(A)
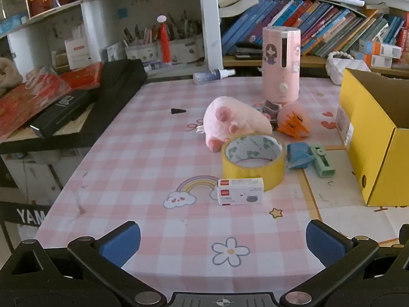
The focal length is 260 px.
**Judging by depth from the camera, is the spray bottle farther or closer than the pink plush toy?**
Farther.

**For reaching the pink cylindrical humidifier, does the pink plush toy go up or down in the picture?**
Up.

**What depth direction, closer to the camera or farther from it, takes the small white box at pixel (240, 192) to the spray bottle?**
Farther.

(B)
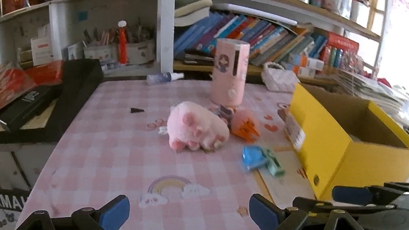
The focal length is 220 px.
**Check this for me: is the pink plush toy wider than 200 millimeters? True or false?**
False.

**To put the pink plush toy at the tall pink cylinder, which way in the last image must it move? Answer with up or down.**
Up.

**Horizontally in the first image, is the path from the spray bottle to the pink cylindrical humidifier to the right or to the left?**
Right.

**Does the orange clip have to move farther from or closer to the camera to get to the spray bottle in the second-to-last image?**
Farther.

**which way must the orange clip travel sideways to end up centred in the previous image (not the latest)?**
Left.

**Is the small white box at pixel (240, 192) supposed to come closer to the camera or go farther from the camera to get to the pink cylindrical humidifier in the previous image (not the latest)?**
Farther.

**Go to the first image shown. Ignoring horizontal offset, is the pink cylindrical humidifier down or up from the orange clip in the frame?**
Up.

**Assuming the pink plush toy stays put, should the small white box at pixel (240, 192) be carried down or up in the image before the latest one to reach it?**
Up.

